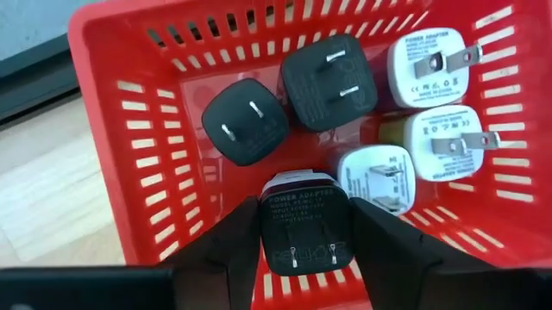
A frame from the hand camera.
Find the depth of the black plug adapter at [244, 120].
0.104 meters
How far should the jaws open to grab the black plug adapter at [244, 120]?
0.029 meters
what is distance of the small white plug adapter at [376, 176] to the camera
0.106 meters
